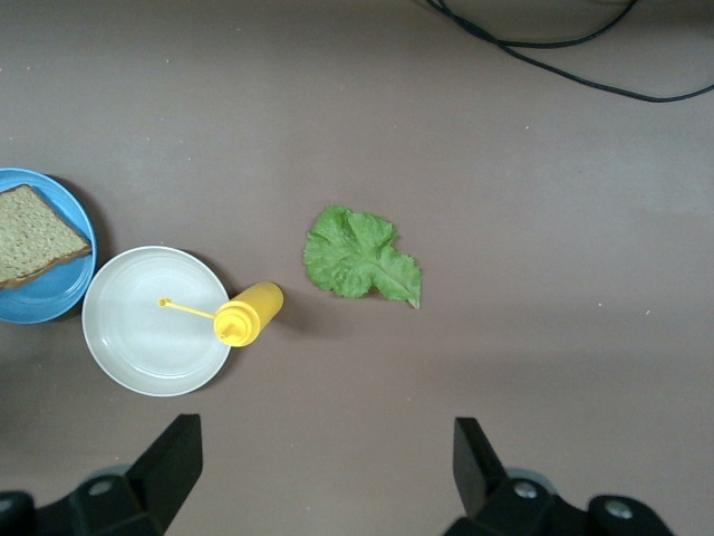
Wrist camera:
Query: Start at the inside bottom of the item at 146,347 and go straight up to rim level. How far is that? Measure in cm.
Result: 2.0
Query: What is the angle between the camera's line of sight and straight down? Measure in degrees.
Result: 7
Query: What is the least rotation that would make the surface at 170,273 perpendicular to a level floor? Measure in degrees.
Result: 82
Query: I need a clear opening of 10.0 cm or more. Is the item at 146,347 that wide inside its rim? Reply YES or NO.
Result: YES
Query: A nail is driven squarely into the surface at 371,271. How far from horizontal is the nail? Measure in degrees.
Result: 71
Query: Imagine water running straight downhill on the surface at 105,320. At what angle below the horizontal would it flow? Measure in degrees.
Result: 24
